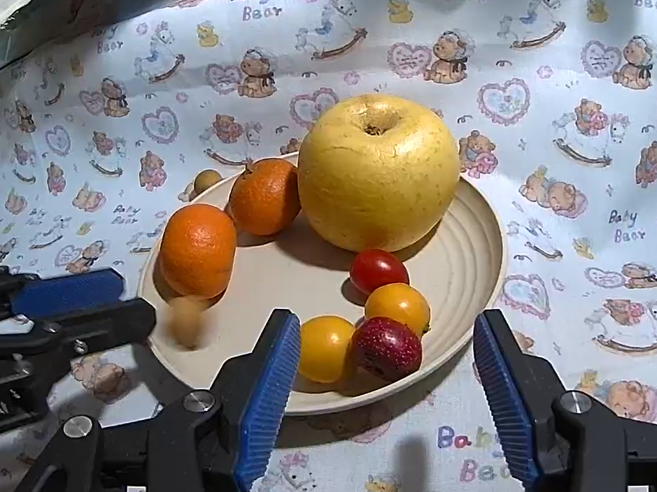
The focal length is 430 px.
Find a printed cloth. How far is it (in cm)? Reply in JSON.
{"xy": [595, 100], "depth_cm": 25.9}
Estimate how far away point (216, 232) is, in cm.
20.3
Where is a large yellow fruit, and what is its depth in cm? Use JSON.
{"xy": [378, 161], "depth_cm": 19.8}
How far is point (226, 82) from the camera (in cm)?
28.4
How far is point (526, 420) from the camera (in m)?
0.07
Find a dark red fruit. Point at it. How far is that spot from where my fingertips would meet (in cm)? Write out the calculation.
Where the fingertips would meet: pixel (391, 327), depth ≈ 12.9 cm
Dark red fruit: pixel (385, 346), depth ≈ 15.0 cm
Ahead = object depth - fingertip depth = 15.0 - 12.9 = 2.1 cm
Right of the fingertips ≈ -0.2 cm
Down from the fingertips ≈ 1.4 cm
Distance = √(ahead² + right² + down²) = √(2.1² + (-0.2)² + 1.4²) = 2.5 cm
